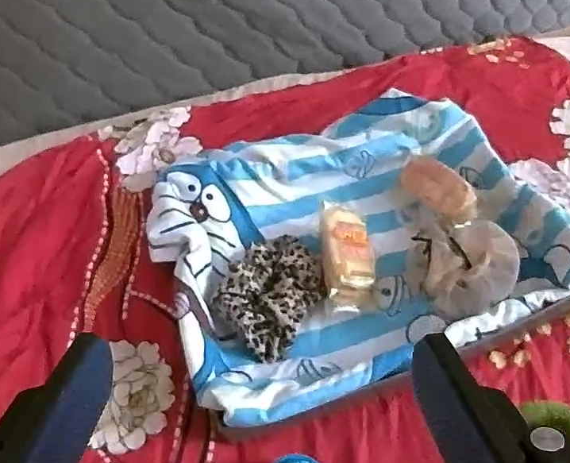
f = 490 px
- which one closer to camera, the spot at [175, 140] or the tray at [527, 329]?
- the tray at [527, 329]
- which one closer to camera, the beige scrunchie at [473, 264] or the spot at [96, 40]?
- the beige scrunchie at [473, 264]
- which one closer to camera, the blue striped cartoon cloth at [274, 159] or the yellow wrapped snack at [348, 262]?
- the yellow wrapped snack
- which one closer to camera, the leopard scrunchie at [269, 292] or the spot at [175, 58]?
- the leopard scrunchie at [269, 292]
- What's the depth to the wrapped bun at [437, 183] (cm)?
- 42.6 cm
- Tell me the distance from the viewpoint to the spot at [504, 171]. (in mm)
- 418 mm
